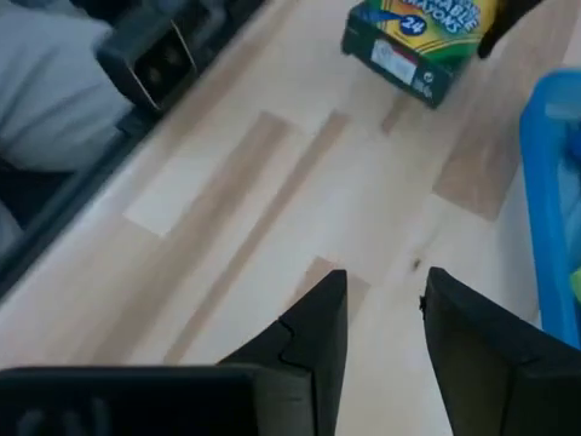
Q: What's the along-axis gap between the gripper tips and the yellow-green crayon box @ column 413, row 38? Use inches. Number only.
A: 5.8
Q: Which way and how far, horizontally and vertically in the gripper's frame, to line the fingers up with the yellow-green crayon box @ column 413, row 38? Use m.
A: right 0.025 / up 0.074
